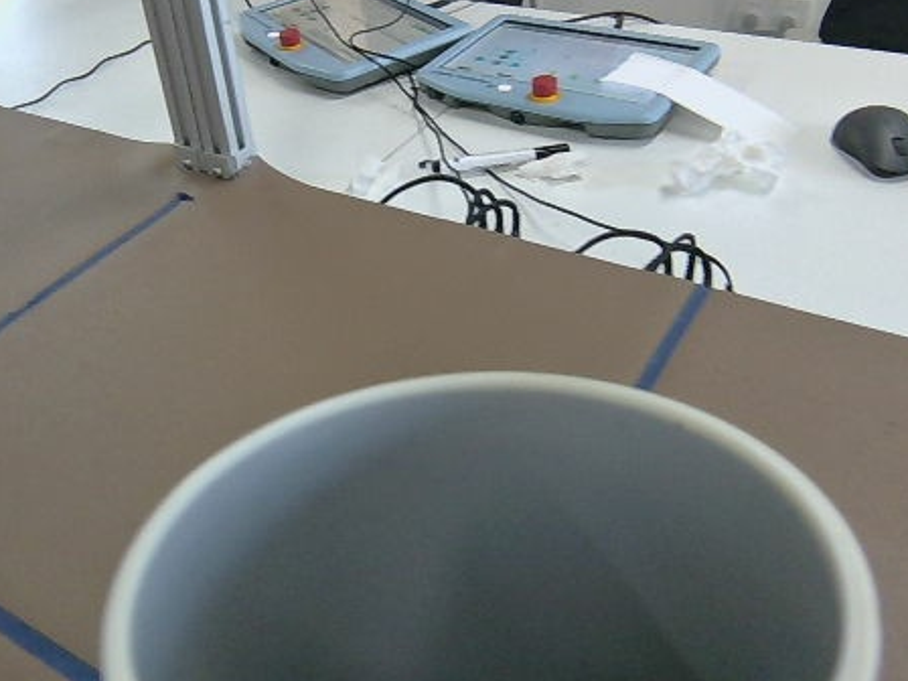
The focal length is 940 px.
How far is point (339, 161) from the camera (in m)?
0.998
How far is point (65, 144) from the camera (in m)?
0.861
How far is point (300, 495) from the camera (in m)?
0.126
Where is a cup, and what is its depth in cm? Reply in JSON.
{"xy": [465, 574], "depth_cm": 13.9}
